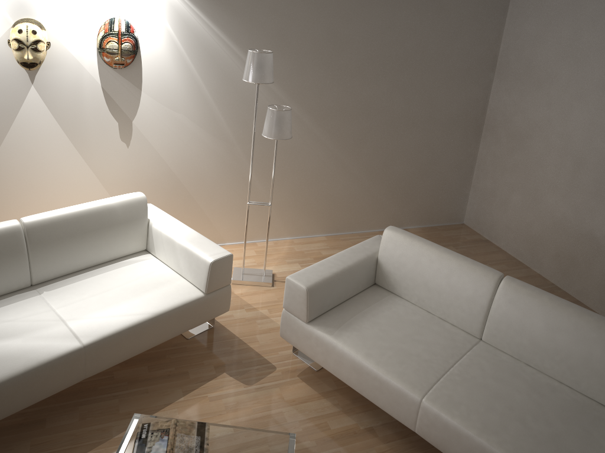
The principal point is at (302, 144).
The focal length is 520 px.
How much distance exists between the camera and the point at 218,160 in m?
4.01

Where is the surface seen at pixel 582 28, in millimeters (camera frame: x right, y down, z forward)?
(2129, -881, 3929)

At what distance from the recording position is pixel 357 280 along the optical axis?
9.91ft

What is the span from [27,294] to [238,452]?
141 cm

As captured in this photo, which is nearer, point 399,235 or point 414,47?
point 399,235

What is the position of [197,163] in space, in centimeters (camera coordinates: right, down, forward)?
(-81, 15, 395)

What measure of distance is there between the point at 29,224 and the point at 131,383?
3.28 ft

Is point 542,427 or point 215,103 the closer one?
point 542,427

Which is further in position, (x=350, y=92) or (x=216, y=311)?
(x=350, y=92)

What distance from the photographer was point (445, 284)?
2.85m

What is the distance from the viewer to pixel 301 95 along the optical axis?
4.11 meters

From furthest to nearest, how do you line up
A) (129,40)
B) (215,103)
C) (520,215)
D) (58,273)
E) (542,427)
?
(520,215)
(215,103)
(129,40)
(58,273)
(542,427)

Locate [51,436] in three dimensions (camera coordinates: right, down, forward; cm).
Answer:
(-114, 133, 235)

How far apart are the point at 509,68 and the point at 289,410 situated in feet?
11.2

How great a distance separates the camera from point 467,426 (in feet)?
7.13

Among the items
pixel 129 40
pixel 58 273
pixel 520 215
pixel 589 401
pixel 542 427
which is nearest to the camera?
pixel 542 427

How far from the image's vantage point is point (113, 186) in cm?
377

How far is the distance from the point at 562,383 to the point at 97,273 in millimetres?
2489

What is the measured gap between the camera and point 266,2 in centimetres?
378

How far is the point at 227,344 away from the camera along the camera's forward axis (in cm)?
308

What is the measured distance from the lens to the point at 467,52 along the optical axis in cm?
459

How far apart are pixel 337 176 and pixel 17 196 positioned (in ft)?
8.00

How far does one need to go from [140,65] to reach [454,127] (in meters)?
2.83
